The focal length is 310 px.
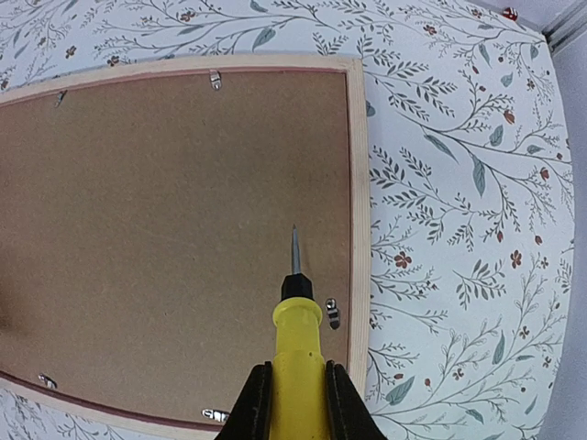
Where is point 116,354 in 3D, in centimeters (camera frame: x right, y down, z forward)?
(-15.1, 11.5, 21.8)

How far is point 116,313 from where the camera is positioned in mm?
222

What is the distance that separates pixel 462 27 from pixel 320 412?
39.1 centimetres

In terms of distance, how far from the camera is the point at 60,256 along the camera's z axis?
8.83 inches

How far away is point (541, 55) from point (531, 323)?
0.34 meters

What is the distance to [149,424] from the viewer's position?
21.1cm

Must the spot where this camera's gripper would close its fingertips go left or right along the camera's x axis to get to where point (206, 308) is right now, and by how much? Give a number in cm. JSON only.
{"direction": "left", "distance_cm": 6.8}

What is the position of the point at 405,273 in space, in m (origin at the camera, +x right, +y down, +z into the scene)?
(0.093, 0.046, 0.248)

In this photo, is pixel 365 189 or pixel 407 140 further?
pixel 407 140

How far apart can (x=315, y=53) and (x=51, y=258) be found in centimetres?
31.1

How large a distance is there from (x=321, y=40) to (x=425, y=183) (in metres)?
0.17

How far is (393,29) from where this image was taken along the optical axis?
0.27 m

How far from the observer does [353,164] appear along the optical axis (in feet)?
0.78

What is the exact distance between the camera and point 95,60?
0.847 feet

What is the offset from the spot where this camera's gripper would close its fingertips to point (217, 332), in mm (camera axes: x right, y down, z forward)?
(-60, 35, 130)

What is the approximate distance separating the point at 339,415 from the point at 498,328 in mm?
269

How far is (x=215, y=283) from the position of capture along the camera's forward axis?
22.8 cm

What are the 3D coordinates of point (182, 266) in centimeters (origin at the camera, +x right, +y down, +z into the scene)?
(-8.7, 3.7, 22.8)

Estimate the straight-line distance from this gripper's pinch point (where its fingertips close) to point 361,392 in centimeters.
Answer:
17.0

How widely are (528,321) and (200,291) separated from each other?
0.32 meters

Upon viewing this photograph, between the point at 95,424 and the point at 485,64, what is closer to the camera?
the point at 95,424

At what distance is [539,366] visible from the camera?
24.3 centimetres

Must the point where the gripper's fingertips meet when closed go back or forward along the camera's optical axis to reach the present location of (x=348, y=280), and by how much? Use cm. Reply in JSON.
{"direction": "forward", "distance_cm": 13.8}

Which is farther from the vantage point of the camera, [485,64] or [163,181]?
[485,64]

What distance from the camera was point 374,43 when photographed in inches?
10.63
